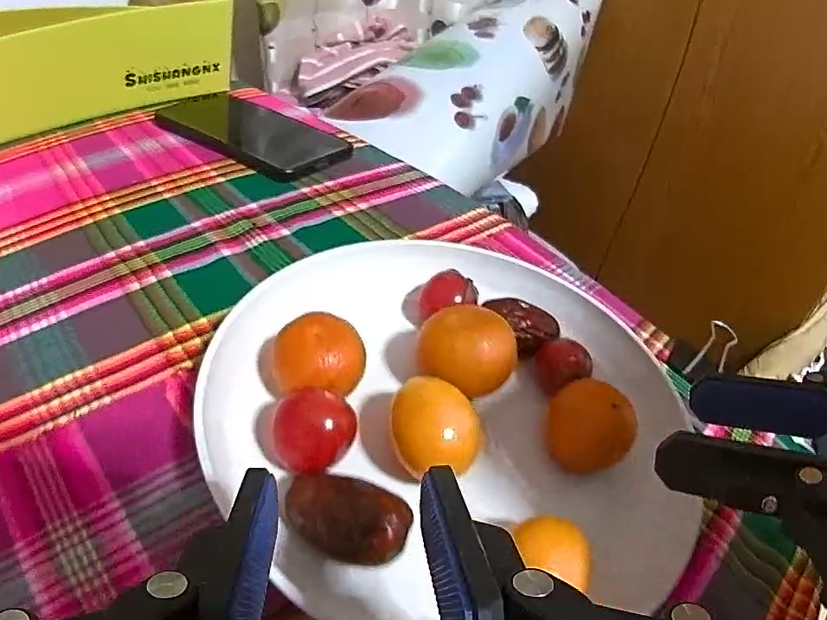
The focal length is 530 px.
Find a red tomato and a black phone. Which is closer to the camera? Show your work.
Red tomato: at (311, 421), depth ≈ 17.0 cm
Black phone: at (249, 132), depth ≈ 36.9 cm
Depths: 17.0 < 36.9
Closer: red tomato
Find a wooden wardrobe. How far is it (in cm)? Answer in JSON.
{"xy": [657, 183], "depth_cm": 79.6}
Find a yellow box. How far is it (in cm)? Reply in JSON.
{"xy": [33, 47], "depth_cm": 32.2}
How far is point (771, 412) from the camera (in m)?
0.14
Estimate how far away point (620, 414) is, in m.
0.18
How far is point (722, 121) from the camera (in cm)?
65.4
